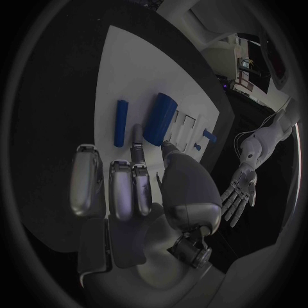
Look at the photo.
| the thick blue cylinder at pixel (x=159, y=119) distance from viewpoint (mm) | 113 |
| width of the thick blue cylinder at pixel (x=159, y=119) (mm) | 32 |
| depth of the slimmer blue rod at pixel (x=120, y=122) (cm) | 10 |
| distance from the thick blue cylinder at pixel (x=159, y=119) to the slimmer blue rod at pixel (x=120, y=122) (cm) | 5 |
